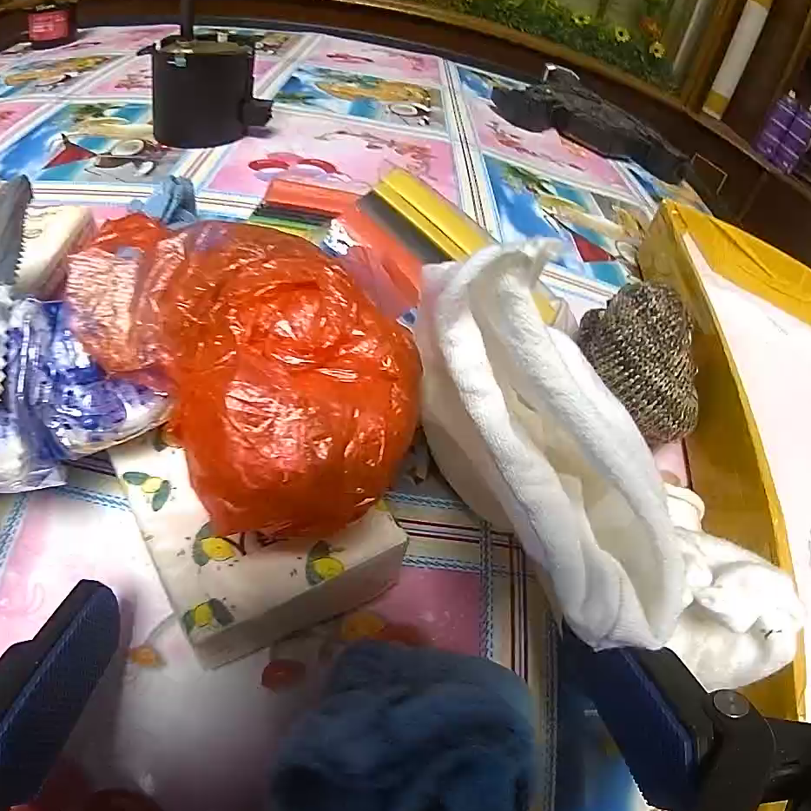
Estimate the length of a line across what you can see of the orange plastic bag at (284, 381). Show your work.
Physical span ~ 4.6 cm
Edges: (168, 381), (418, 381)
Span in pixels = 418 - 168 = 250 px
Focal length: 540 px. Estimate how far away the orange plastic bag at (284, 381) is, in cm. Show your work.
Depth = focal length * physical span / span in pixels = 540 * 4.6 / 250 = 9.9 cm
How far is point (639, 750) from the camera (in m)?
0.07
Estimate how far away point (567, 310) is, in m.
0.19
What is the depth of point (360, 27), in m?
0.92
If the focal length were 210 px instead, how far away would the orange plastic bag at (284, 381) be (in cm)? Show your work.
Depth = focal length * physical span / span in pixels = 210 * 4.6 / 250 = 3.9 cm
